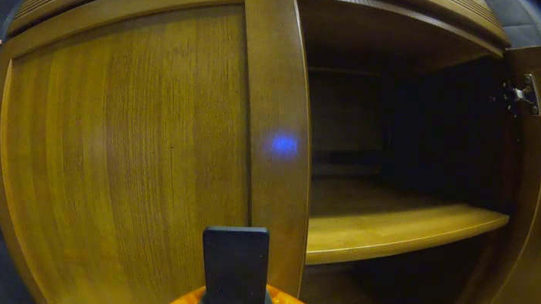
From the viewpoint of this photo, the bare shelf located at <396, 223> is 20.2 cm away.
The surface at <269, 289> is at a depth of 12.1 cm.
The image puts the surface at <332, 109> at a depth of 50.4 cm.
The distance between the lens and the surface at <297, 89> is 14.2 cm.
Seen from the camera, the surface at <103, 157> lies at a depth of 13.0 cm.
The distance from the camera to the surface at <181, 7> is 12.9 cm.
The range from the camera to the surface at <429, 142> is 35.3 cm.
